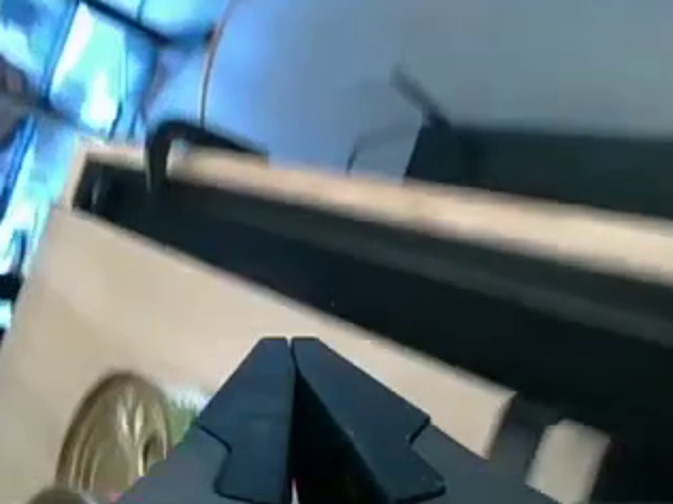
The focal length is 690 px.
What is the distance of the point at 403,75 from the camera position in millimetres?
1711

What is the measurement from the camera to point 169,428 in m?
0.238

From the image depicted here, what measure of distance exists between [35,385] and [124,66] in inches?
110.08

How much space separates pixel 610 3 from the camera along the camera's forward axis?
137.7cm

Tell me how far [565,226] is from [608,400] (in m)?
0.088

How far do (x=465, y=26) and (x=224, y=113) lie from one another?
91.8 cm

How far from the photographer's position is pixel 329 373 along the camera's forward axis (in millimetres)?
90

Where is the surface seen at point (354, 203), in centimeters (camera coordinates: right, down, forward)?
(1.0, -3.3, 46.7)

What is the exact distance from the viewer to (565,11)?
4.720 feet

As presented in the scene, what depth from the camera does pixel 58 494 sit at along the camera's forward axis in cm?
27.2

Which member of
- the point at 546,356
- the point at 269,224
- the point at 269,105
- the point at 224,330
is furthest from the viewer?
the point at 269,105

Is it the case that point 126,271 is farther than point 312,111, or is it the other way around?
point 312,111

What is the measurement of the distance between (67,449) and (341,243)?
236 millimetres

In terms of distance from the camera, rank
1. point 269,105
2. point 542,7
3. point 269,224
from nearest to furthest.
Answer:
point 269,224 → point 542,7 → point 269,105

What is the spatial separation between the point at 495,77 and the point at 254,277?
113.6 cm

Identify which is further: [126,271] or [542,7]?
[542,7]

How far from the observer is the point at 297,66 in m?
2.046

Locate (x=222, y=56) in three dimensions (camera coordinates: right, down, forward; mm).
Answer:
(-405, -687, 2380)

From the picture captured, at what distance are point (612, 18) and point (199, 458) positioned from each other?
1.469 meters

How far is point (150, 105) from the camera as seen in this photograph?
2.704 m

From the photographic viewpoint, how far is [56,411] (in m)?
0.373

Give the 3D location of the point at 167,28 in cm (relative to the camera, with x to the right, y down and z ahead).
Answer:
(-70.9, -93.3, 278.9)
